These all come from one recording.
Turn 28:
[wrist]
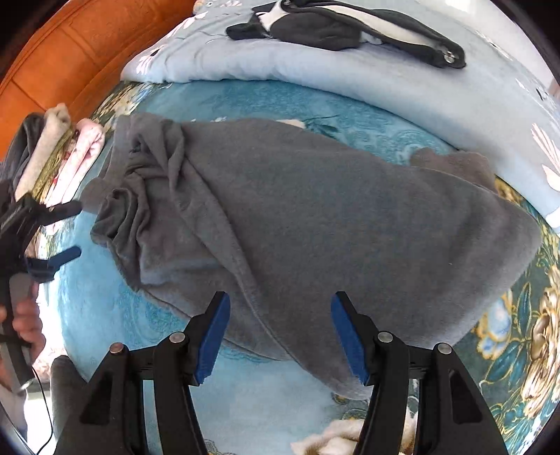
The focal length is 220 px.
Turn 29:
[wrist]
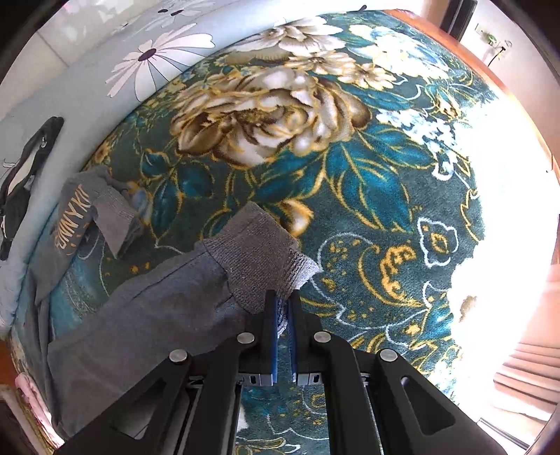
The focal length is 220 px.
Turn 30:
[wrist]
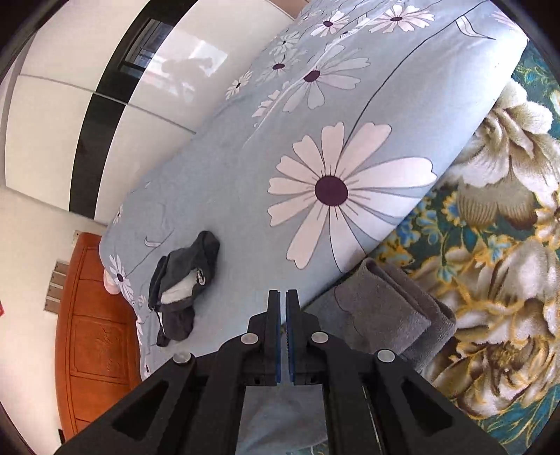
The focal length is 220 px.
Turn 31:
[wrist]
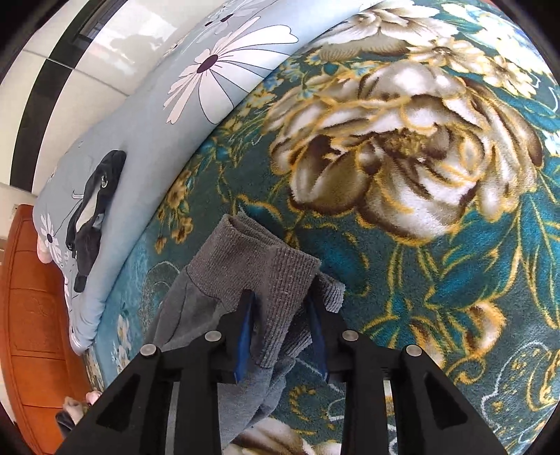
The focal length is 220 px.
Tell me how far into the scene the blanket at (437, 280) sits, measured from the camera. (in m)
0.097 meters.
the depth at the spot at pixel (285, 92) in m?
0.185 meters.
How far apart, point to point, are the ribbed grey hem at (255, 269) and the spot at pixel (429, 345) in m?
0.114 meters.
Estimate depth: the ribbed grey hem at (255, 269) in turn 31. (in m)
0.122 meters.
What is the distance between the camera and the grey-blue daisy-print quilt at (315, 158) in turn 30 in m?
0.262 meters.
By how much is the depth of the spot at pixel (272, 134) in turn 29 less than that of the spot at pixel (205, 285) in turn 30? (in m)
0.209 meters.
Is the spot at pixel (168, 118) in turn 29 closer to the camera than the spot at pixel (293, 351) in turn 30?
No.
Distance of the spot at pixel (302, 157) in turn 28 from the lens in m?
0.184 meters.
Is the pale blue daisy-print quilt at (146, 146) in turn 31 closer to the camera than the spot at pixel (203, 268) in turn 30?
Yes.
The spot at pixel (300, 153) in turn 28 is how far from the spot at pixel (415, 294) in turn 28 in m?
0.156 meters.
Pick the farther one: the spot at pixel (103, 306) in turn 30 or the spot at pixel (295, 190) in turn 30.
The spot at pixel (103, 306) in turn 30.
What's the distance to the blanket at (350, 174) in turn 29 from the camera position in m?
0.183 meters.
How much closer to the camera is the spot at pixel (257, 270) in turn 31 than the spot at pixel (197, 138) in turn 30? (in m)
0.819 meters.
